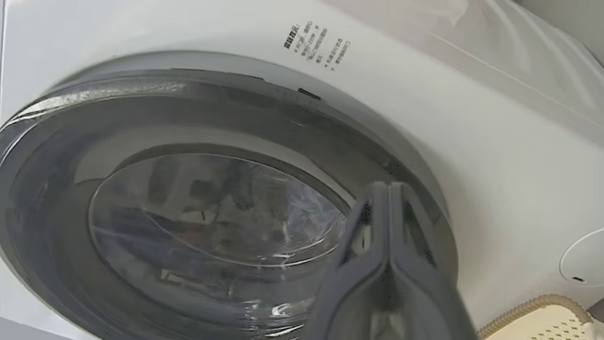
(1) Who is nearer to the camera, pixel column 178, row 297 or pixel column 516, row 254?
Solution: Pixel column 516, row 254, I think.
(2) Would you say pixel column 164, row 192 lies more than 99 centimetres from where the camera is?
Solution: No
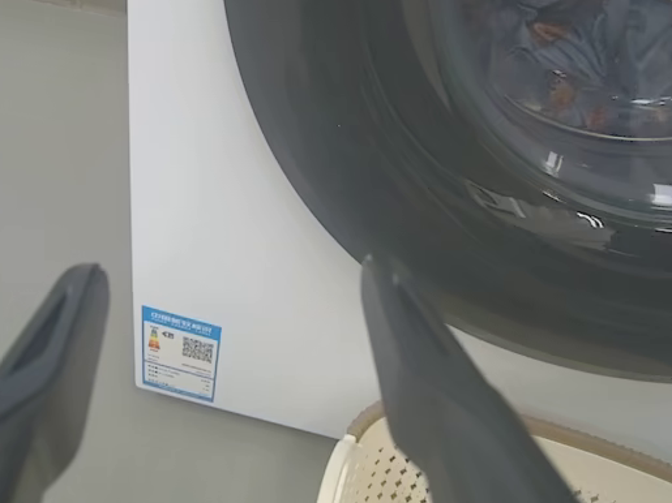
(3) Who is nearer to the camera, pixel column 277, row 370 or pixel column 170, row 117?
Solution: Pixel column 170, row 117, I think.
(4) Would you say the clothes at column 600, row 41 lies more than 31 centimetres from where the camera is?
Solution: Yes
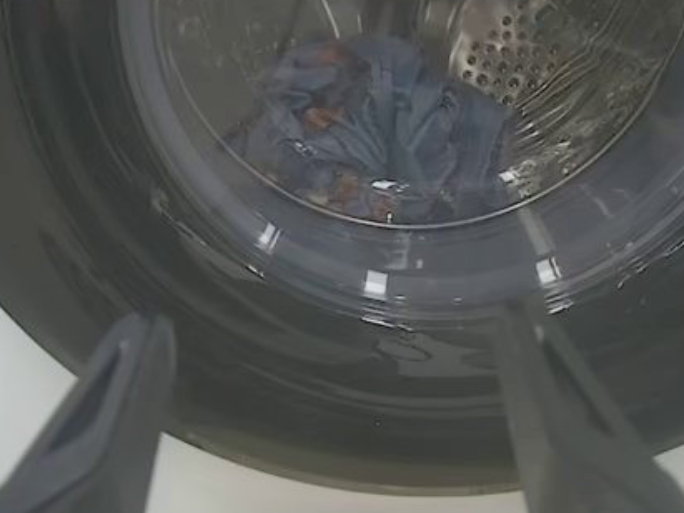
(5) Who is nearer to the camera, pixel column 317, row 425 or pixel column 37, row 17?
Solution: Pixel column 37, row 17, I think.
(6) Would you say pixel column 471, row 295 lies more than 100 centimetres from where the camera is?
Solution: No
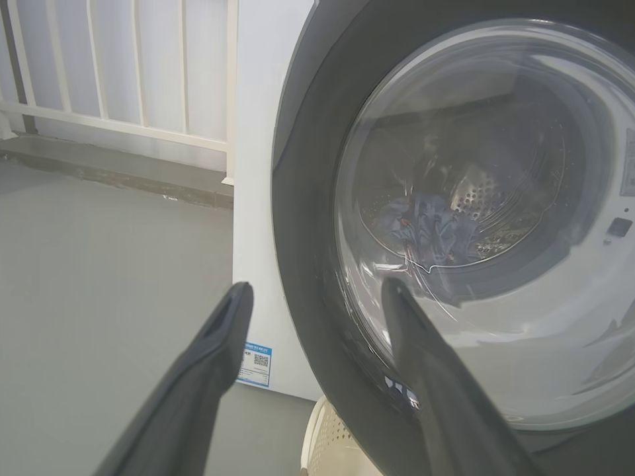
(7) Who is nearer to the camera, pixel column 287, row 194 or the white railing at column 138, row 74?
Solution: Pixel column 287, row 194, I think.
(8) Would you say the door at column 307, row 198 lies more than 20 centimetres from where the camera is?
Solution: Yes
